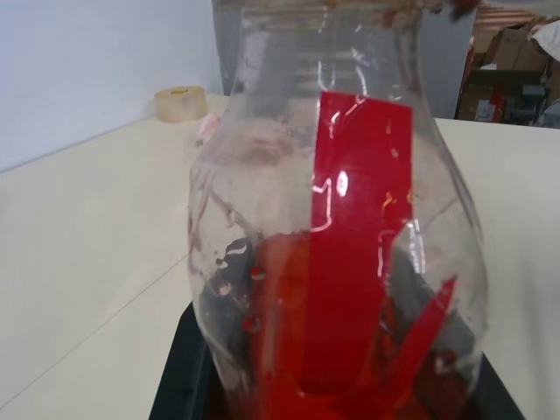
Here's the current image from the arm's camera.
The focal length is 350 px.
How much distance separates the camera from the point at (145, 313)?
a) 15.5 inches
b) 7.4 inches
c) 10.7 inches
c) 10.7 inches
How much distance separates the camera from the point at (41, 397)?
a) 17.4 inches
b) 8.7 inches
b) 8.7 inches
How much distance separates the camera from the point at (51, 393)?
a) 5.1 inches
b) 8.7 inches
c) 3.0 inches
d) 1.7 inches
b) 8.7 inches
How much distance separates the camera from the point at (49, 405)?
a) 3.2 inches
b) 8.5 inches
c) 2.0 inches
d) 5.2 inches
b) 8.5 inches
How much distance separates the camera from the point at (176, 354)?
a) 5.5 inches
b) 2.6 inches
b) 2.6 inches
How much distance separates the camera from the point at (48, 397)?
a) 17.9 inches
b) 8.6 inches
b) 8.6 inches
